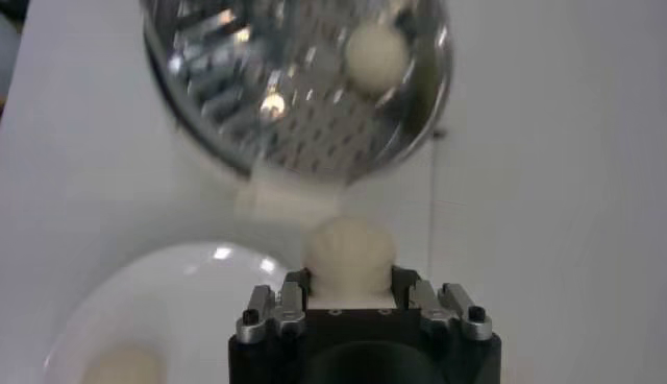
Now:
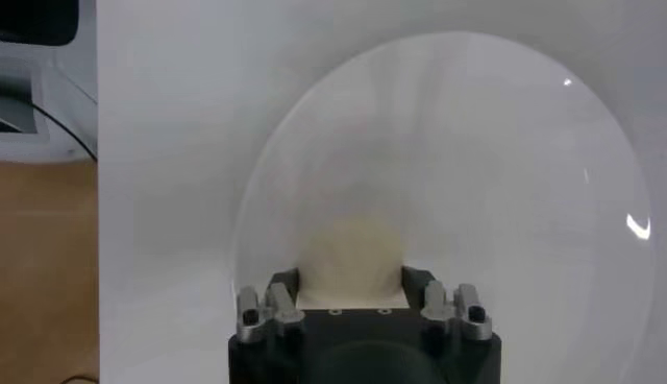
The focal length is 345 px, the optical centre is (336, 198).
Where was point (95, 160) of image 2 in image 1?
out of view
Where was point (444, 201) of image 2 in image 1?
[199, 333]
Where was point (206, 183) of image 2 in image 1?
[37, 323]
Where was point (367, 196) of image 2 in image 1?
[147, 331]
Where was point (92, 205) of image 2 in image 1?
out of view
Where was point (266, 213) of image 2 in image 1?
[73, 345]
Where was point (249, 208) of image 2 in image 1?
[61, 343]
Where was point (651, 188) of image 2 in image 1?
hidden
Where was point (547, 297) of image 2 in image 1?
out of view
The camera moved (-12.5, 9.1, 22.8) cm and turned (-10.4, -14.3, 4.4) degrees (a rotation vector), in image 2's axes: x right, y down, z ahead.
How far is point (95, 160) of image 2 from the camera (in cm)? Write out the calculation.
In image 1: out of view, so can't triangulate
Estimated depth ~ 75.7 cm
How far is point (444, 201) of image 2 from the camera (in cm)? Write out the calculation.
In image 1: (199, 333)
Lens distortion: small
With the camera's turn undone = (199, 333) rotated by (10.4, 14.3, -4.4) degrees = (303, 265)
Shift in x = 303 - 444 = -141 px
Pixels from centre = 303 - 336 = -33 px
Depth = (focal length * move right - pixels from centre * move ahead) / shift = (345 * (-12.5) - (-33) * 22.8) / (-141) = (-4312.5 - (-752.4)) / (-141) = -3560.1 / (-141) = 25.2 cm
